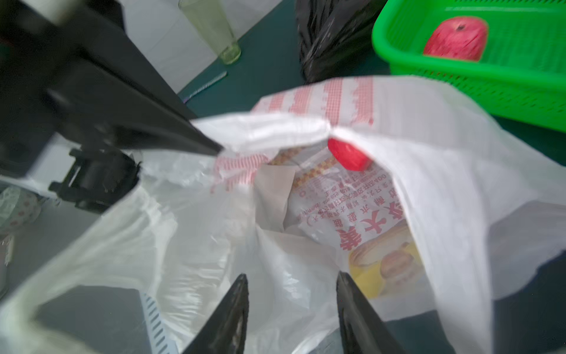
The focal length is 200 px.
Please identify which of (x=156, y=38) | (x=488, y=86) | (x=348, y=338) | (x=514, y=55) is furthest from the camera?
(x=156, y=38)

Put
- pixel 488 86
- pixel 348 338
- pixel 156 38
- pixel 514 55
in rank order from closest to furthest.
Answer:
pixel 348 338 < pixel 488 86 < pixel 514 55 < pixel 156 38

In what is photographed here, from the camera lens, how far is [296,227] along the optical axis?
27.8 cm

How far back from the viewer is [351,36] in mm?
333

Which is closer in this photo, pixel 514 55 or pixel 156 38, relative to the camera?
pixel 514 55

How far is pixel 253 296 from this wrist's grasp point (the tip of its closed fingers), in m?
0.14

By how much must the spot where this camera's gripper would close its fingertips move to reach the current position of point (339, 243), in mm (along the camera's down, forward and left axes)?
(33, 162, -68)

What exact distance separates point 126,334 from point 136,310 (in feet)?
0.10

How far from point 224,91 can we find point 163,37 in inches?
7.74

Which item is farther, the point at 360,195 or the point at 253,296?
the point at 360,195

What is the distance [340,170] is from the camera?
0.965ft

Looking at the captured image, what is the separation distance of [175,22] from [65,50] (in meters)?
0.54

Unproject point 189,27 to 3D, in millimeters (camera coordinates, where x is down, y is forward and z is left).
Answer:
(-349, 505, 247)

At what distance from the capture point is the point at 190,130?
0.382ft

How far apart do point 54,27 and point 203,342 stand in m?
0.12

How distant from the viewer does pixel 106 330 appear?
33.0cm

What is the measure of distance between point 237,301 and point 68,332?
50.1 cm

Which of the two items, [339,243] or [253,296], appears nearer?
[253,296]

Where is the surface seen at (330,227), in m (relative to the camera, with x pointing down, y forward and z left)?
(0.066, 0.267, -0.059)

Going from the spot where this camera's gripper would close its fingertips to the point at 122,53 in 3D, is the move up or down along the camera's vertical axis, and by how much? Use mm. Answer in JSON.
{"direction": "up", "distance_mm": 101}

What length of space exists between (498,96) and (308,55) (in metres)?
0.27

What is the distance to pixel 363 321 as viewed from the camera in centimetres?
6.4

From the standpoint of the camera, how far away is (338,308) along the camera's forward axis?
0.286ft

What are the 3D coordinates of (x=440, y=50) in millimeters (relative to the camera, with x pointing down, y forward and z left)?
(-165, 282, -220)

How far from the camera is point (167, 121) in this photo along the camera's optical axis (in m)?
0.11

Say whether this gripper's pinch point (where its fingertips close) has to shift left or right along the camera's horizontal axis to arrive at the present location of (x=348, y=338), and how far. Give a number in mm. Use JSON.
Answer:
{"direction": "right", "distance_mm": 21}

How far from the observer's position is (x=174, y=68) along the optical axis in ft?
1.77
